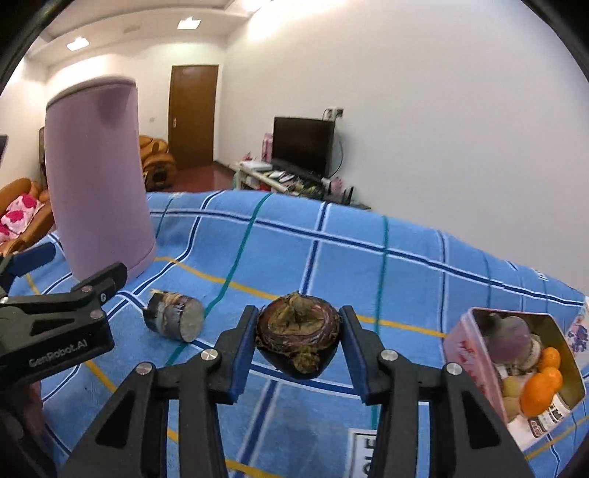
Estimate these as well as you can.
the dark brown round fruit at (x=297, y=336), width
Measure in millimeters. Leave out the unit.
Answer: 39
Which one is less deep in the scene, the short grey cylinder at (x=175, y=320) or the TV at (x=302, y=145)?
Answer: short grey cylinder
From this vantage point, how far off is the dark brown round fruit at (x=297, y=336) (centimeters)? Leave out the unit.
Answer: 9.5
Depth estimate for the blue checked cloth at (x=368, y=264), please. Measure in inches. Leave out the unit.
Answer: 9.3
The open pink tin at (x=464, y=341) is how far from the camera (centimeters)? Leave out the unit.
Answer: 14.9
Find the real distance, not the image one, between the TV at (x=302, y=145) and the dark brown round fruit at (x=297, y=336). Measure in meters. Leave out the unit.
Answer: 1.830
